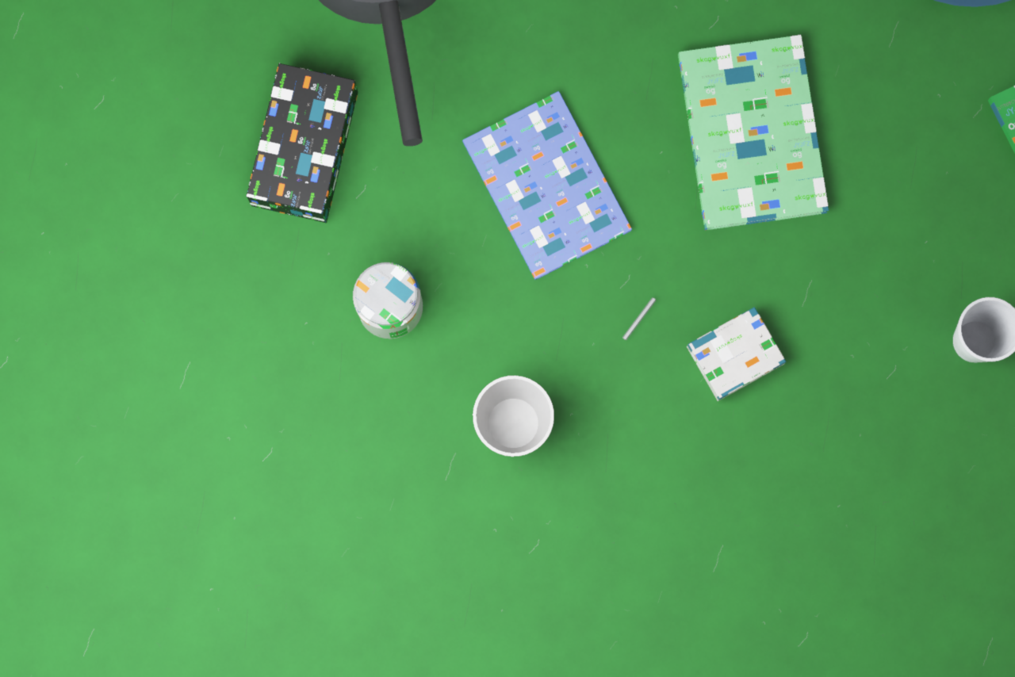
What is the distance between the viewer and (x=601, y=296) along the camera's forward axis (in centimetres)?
320.0

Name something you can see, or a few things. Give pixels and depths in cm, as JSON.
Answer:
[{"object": "cup", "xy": [986, 330], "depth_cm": 319.1}]

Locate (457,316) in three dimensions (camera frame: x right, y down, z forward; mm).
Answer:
(-57, -25, 3197)

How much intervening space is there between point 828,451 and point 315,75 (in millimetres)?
714

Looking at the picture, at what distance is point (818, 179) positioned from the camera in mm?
3199

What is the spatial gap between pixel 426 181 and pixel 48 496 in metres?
0.56

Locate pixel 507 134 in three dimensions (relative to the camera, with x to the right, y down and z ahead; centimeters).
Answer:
(0.0, -23.2, 321.4)

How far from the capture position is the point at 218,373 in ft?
10.46

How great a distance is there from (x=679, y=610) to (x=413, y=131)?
0.61 metres

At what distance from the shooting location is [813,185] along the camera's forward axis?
3198mm

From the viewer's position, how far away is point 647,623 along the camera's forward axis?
3.15 metres

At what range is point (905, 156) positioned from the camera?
10.563 ft

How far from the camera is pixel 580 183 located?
3207 mm

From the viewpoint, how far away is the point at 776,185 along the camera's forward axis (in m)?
3.20

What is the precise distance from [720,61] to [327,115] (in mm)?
452
